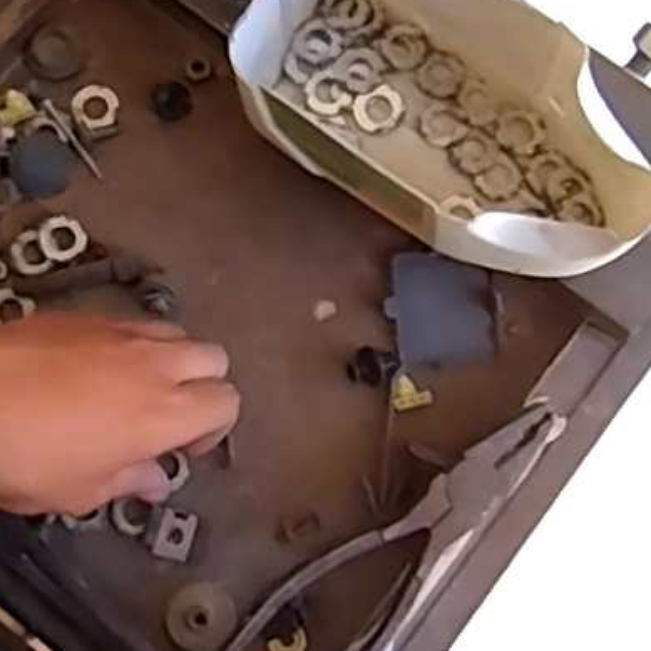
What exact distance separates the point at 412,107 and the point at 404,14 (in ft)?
0.144

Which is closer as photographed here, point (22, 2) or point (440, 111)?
point (440, 111)

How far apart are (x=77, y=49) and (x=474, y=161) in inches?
8.10

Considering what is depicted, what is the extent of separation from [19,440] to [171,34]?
23.3cm

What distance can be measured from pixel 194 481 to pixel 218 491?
0.012m

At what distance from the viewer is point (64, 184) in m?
0.458

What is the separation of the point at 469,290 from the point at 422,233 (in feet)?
0.181

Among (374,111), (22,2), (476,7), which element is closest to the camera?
(476,7)

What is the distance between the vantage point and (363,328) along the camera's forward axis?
1.476ft

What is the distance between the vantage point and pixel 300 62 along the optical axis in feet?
1.428

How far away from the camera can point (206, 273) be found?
0.456 meters

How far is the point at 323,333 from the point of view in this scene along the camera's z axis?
452 millimetres

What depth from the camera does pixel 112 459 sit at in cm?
35.9

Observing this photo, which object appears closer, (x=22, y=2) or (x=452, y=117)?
(x=452, y=117)

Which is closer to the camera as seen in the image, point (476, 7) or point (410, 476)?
point (476, 7)

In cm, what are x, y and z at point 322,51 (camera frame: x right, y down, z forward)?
(-0.1, -12.7, 43.3)

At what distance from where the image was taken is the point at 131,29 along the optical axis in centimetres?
47.6

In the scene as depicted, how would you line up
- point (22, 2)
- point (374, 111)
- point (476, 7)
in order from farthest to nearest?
1. point (22, 2)
2. point (374, 111)
3. point (476, 7)

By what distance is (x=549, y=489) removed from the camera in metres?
0.438

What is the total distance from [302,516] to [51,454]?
0.440 ft

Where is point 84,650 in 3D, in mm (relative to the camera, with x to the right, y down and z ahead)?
(-103, 138, 408)

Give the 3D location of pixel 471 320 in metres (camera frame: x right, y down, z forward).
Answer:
(0.069, -0.003, 0.446)

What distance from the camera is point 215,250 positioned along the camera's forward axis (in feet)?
1.502
